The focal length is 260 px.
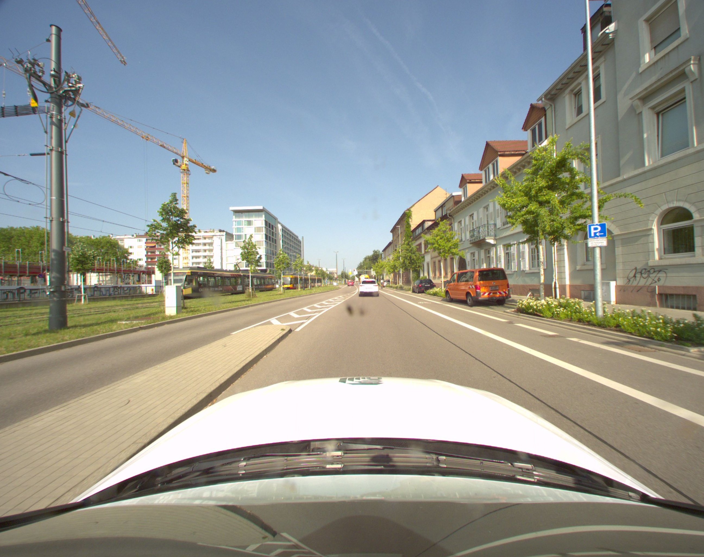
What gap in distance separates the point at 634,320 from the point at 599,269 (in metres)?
6.62

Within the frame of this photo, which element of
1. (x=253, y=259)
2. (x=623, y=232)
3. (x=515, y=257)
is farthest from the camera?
(x=253, y=259)

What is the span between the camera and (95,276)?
160 ft

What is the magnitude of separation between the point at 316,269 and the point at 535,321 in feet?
185

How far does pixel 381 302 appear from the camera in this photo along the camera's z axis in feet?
62.6

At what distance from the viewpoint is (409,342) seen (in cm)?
654

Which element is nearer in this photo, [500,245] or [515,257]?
[515,257]

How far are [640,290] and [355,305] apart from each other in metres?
13.0

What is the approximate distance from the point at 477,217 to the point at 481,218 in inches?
33.9

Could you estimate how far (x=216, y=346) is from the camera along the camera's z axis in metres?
5.90

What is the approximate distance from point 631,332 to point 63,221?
16599 mm

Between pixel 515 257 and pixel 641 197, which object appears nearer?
pixel 641 197

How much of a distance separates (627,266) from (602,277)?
4.44 feet

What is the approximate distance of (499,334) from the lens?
288 inches

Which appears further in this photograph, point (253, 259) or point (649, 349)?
point (253, 259)

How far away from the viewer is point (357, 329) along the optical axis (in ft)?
27.4

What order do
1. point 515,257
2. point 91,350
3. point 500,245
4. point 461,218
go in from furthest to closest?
point 461,218
point 500,245
point 515,257
point 91,350

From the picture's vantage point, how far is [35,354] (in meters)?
5.59

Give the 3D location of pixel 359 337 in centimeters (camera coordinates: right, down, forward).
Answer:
(8, 162, 716)

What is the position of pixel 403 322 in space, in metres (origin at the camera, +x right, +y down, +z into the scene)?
(1.69, 1.65, 9.57)

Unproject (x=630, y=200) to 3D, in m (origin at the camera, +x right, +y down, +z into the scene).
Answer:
(10.81, -2.97, 10.41)

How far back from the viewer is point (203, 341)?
6786 mm

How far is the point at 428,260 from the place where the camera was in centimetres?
3918
